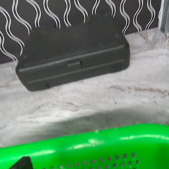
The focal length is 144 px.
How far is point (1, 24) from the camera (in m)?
0.41
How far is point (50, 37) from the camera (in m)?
0.35
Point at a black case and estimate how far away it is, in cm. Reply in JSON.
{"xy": [73, 55], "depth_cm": 28.2}
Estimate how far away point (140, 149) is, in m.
0.12
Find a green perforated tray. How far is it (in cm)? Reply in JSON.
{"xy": [104, 137], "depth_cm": 12.1}
